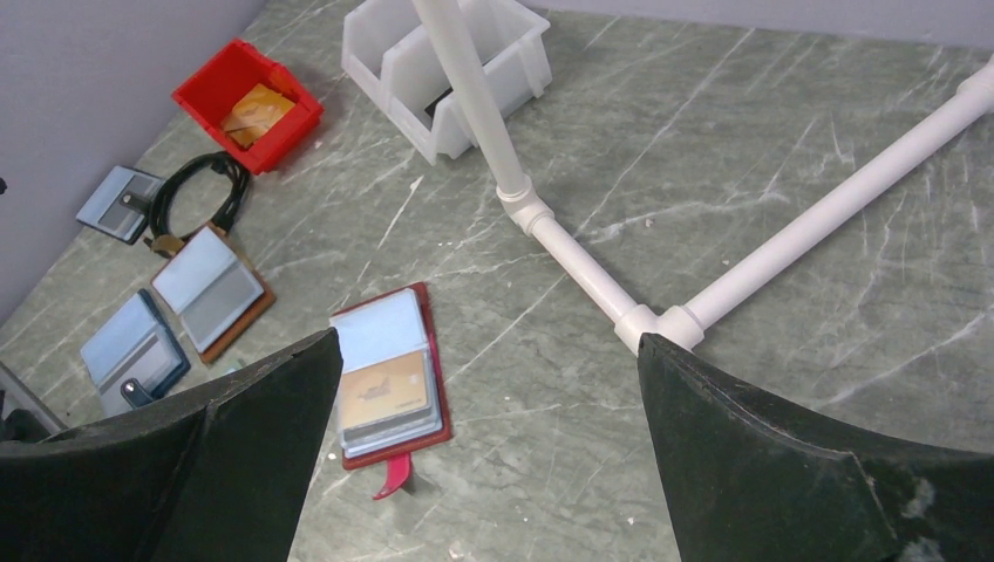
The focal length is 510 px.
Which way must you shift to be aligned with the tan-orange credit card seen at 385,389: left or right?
Left.
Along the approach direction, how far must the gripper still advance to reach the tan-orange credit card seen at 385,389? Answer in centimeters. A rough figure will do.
Approx. 14 centimeters.
